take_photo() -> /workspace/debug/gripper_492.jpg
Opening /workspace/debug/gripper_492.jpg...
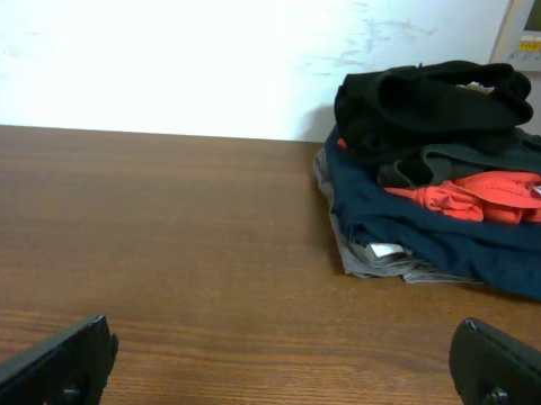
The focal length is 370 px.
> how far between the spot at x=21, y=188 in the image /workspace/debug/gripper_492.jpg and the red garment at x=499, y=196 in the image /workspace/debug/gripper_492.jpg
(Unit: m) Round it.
0.54 meters.
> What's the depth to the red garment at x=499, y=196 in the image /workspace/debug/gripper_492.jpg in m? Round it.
0.34 meters.
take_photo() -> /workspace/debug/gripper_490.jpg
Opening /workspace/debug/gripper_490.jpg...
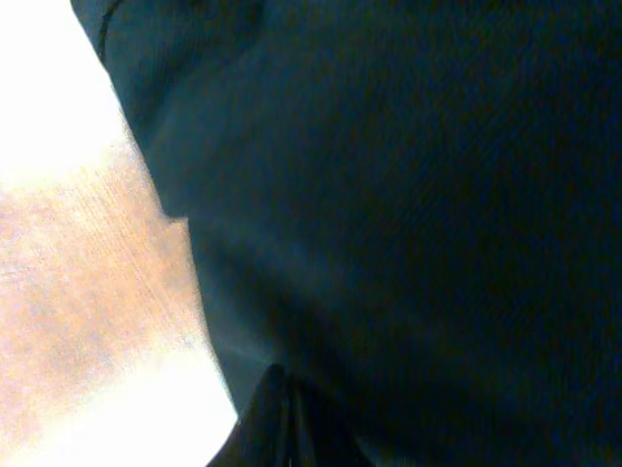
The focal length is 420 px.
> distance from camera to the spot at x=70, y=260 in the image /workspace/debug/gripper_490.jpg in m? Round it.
0.17 meters.
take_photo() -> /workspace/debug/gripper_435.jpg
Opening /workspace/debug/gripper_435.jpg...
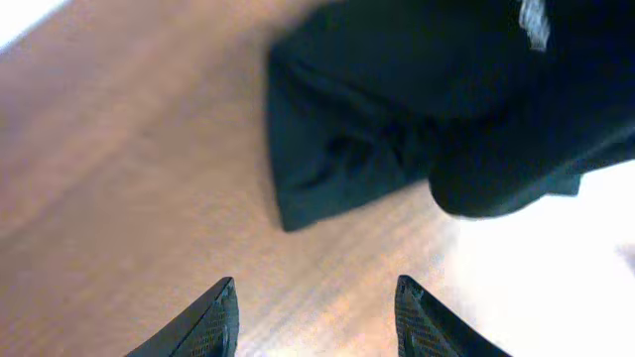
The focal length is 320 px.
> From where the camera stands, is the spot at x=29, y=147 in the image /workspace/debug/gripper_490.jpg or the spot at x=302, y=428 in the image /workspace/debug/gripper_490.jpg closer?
The spot at x=302, y=428 in the image /workspace/debug/gripper_490.jpg.
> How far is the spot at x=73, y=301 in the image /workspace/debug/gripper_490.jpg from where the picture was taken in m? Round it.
0.18 meters.
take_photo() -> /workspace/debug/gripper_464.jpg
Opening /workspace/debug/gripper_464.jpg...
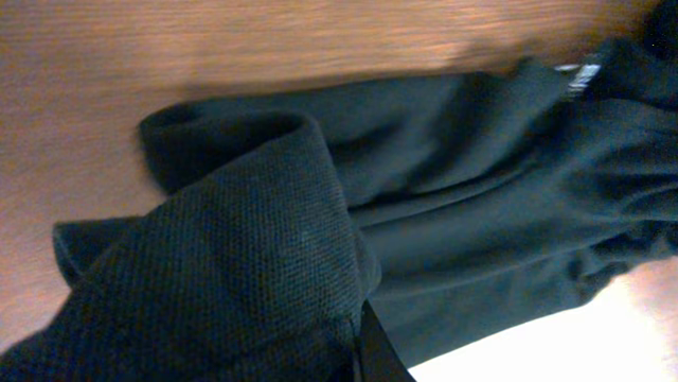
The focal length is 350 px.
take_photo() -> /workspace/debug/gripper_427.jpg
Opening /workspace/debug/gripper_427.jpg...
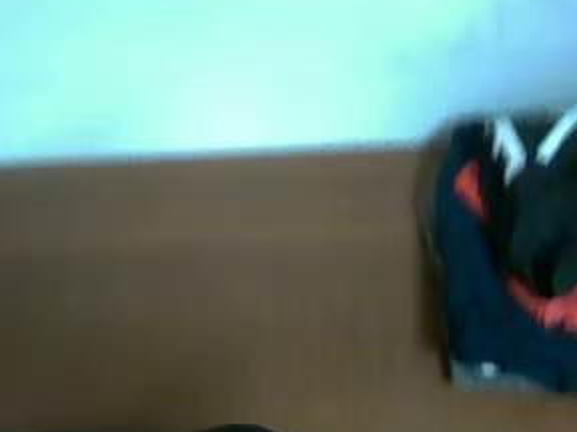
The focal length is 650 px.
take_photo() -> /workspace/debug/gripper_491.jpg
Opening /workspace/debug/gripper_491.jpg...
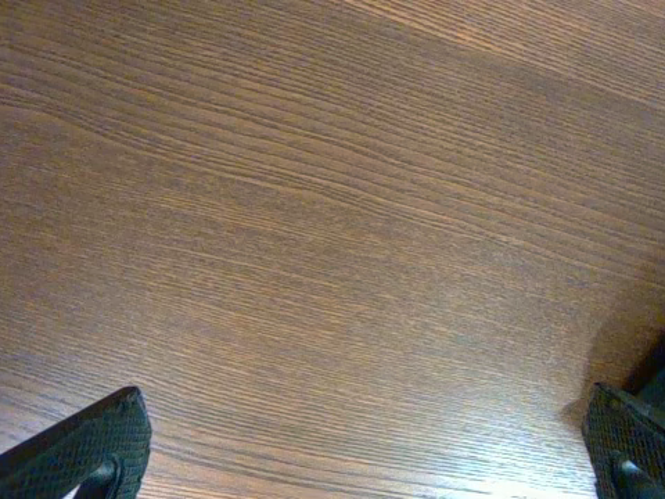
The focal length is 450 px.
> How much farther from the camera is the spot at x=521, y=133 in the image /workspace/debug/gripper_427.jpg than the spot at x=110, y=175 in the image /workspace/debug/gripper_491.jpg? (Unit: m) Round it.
0.41 meters.
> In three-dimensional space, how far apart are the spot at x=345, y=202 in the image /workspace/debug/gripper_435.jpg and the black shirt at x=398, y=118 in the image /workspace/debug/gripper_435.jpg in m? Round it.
0.11 meters.
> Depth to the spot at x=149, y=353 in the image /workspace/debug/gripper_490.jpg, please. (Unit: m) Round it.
0.17 meters.
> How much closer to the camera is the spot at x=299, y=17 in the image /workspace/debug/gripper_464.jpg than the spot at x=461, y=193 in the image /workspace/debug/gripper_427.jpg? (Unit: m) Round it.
0.50 meters.
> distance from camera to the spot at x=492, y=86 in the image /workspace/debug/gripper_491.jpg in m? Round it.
0.25 meters.
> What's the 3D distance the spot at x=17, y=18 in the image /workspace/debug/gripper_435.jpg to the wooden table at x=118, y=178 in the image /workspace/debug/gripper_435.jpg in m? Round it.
0.18 meters.
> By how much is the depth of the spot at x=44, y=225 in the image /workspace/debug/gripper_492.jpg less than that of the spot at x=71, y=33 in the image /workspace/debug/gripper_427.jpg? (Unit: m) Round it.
0.32 meters.
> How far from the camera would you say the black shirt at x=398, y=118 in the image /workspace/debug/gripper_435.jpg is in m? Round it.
0.35 meters.
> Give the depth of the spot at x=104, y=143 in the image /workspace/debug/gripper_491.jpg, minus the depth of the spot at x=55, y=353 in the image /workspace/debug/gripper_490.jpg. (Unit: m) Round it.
0.06 meters.
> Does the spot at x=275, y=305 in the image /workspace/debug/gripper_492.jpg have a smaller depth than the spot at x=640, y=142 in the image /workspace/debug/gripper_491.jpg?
No.
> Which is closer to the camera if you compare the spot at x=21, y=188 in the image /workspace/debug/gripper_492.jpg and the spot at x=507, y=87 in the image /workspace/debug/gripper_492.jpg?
The spot at x=507, y=87 in the image /workspace/debug/gripper_492.jpg.
